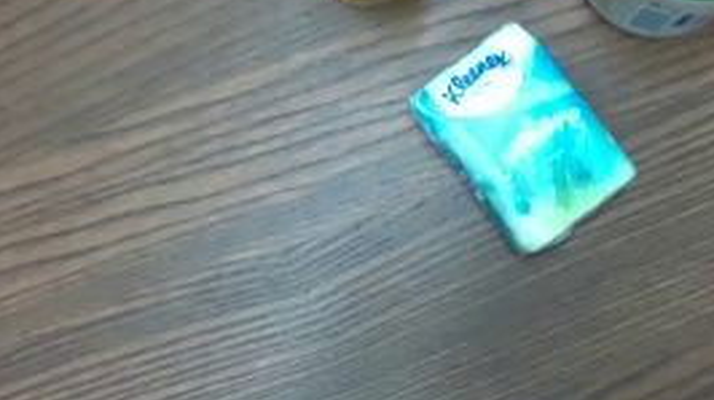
Query: Can you tell whether the teal tissue pack is broader than 4 cm? (yes/no)
Result: Yes.
Query: Depth to the teal tissue pack, please. Use cm. No need to be exact.
Result: 32
Query: Longest visible extent of the teal tissue pack? Use cm. No need to be exact.
Result: 7
